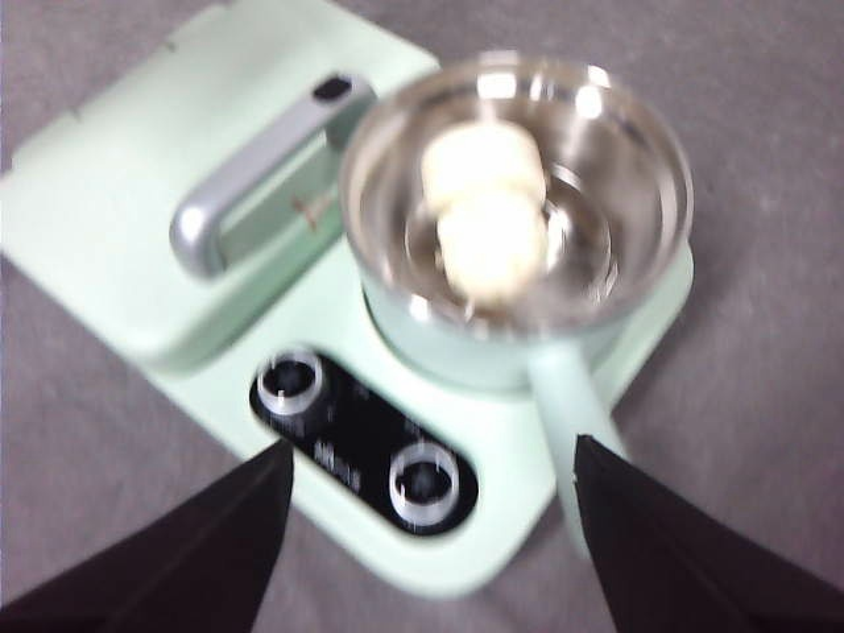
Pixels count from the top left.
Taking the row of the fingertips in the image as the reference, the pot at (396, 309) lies above it.
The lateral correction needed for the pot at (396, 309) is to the left.
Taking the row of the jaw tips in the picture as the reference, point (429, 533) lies below it.
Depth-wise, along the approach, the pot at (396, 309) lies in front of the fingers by 5 in.
